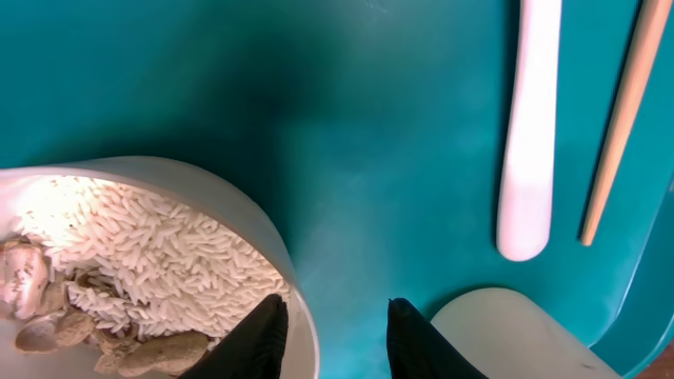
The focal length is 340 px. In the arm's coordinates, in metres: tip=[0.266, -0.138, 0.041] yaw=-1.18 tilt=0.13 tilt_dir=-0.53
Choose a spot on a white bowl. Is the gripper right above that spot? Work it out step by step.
White bowl: at (172, 178)
Where the gripper would land: (324, 233)
Error right in the image ≈ -0.046 m
Error up in the image ≈ 0.032 m
Image right, in the arm's axes = (cos(yaw), sin(yaw)) = (cos(-1.18), sin(-1.18)) = (0.381, -0.925)
Image up, in the arm's axes = (-sin(yaw), cos(yaw)) = (0.925, 0.381)
Move = error right × image right + error up × image up = -0.046 × (0.381, -0.925) + 0.032 × (0.925, 0.381) = (0.012, 0.055) m
New position = tip + move = (0.266, -0.138) + (0.012, 0.055) = (0.278, -0.083) m
Length of the move = √(0.012² + 0.055²) = 0.056 m
Lined up (within 0.02 m)? 0.056 ≥ 0.02, so no
